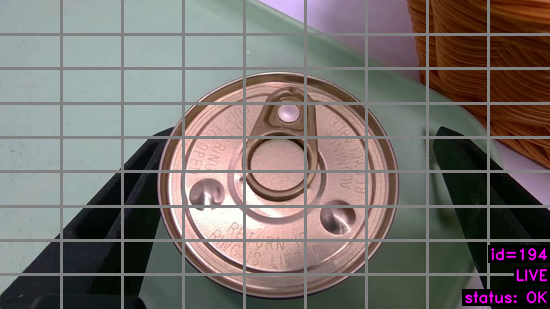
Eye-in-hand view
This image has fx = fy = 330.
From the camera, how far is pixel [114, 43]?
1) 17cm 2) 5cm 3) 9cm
1) 17cm
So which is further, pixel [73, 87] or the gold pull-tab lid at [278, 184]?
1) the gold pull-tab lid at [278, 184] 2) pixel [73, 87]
2) pixel [73, 87]
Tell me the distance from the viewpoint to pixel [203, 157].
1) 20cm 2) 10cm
2) 10cm
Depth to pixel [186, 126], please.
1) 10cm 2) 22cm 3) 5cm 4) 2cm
1) 10cm
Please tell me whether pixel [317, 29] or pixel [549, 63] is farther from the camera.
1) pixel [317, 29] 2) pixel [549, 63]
1) pixel [317, 29]
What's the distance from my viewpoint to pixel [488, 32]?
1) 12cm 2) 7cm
2) 7cm
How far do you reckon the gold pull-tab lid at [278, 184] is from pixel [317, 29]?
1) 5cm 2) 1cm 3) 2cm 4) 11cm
4) 11cm
